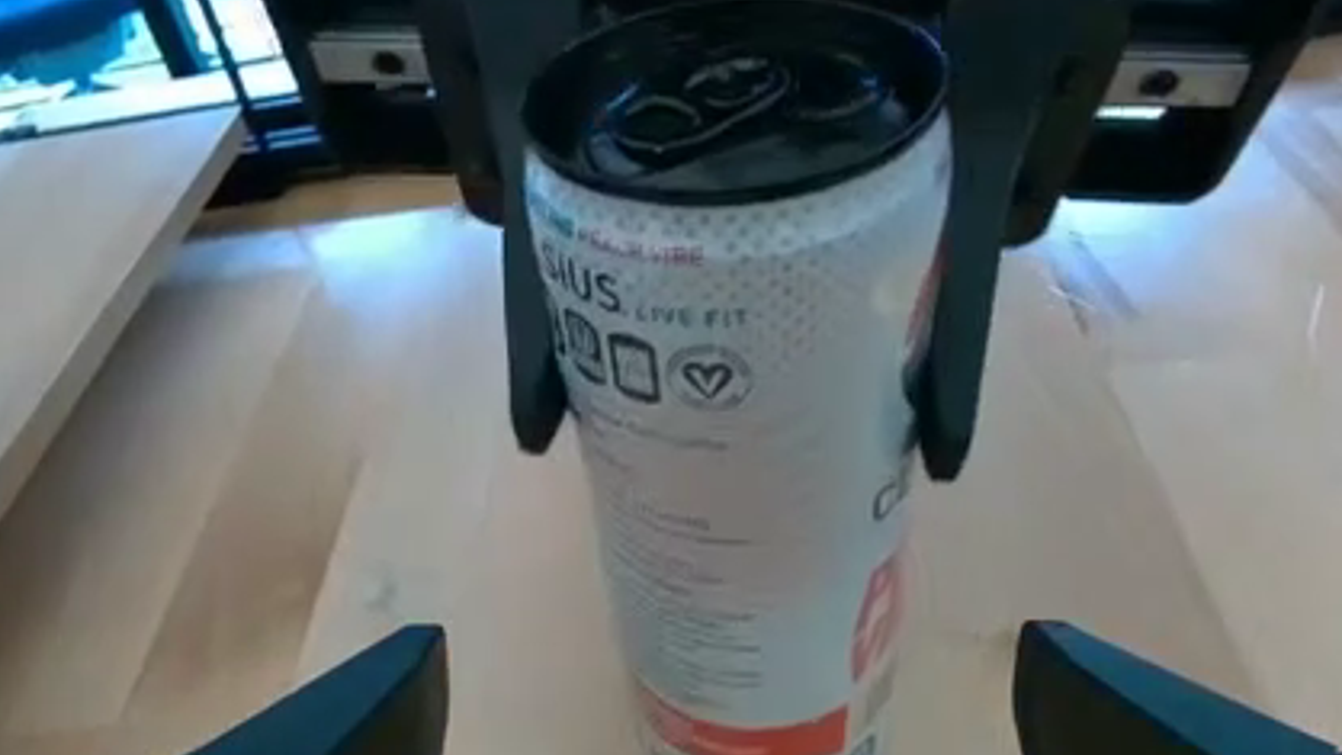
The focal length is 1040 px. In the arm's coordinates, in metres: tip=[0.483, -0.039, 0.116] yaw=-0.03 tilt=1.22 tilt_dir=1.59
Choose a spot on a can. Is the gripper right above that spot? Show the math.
Can: at (740, 120)
Where the gripper would land: below the picture
Error right in the picture ≈ 0.011 m
Error up in the picture ≈ 0.057 m
Picture right, in the arm's axes = (cos(yaw), sin(yaw)) = (cos(-0.03), sin(-0.03)) = (1.000, -0.030)
Picture up, in the arm's axes = (-sin(yaw), cos(yaw)) = (0.030, 1.000)
Move = error right × picture right + error up × picture up = 0.011 × (1.000, -0.030) + 0.057 × (0.030, 1.000) = (0.013, 0.057) m
Goal = tip + move = (0.483, -0.039) + (0.013, 0.057) = (0.496, 0.018) m
Distance to move = √(0.013² + 0.057²) = 0.058 m
Lined up (within 0.02 m)? 0.058 ≥ 0.02, so no
